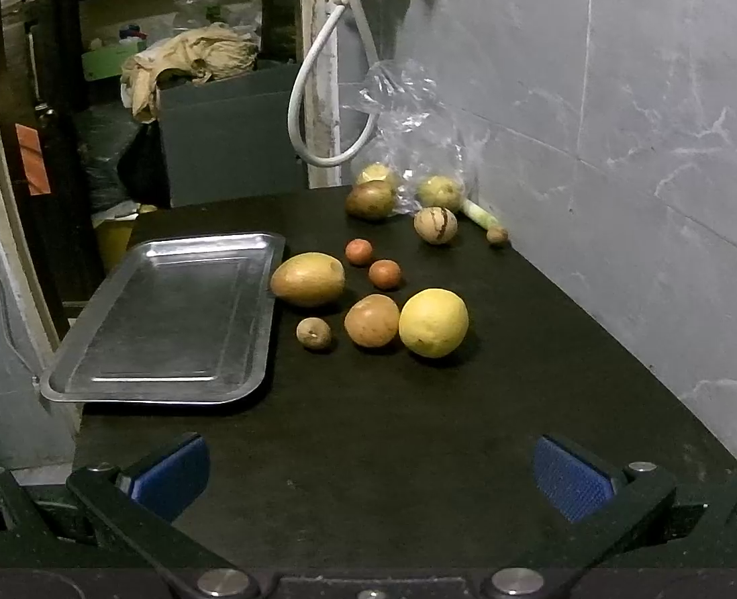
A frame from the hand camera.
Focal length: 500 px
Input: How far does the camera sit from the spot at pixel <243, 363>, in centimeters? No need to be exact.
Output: 42 cm
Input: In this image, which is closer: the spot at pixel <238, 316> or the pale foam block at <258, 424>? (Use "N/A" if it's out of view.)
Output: N/A
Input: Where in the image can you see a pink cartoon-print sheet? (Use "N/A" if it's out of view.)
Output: N/A
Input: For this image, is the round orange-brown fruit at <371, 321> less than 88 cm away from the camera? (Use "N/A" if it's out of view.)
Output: yes
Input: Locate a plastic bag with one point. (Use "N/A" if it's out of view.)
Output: <413, 123>
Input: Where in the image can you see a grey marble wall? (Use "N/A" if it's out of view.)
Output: <701, 123>
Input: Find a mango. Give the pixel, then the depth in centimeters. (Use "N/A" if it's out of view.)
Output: <307, 279>, 46 cm
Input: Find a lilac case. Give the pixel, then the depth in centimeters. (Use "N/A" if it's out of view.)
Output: N/A
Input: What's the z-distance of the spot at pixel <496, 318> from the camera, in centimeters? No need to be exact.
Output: 48 cm
